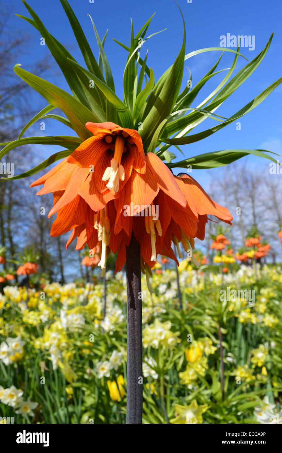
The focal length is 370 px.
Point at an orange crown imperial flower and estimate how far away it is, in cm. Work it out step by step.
Position in the image: (120, 190)
Edges: (48, 172), (229, 222)
Size in pixels = sqrt((229 - 48)^2 + (222 - 172)^2) = 188 px
Actual size: about 15.4 cm
Depth = focal length * actual size / size in pixels = 370 * 15.4 / 188 = 30.3 cm
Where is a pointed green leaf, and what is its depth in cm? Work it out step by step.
Position in the image: (60, 101)
Edges: (15, 65), (90, 134)
Size in pixels = sqrt((90 - 15)^2 + (134 - 65)^2) = 102 px
Actual size: about 7.9 cm
Depth = focal length * actual size / size in pixels = 370 * 7.9 / 102 = 28.7 cm
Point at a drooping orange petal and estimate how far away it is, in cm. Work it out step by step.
Position in the image: (135, 196)
Edges: (115, 232), (151, 171)
Size in pixels = sqrt((151 - 115)^2 + (232 - 171)^2) = 71 px
Actual size: about 5.5 cm
Depth = focal length * actual size / size in pixels = 370 * 5.5 / 71 = 28.7 cm
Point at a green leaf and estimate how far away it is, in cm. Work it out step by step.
Position in the image: (107, 76)
Edges: (89, 14), (115, 122)
Size in pixels = sqrt((115 - 89)^2 + (122 - 14)^2) = 111 px
Actual size: about 9.7 cm
Depth = focal length * actual size / size in pixels = 370 * 9.7 / 111 = 32.3 cm
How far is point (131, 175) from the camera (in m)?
0.29
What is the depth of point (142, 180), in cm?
28.6
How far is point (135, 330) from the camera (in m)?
0.28
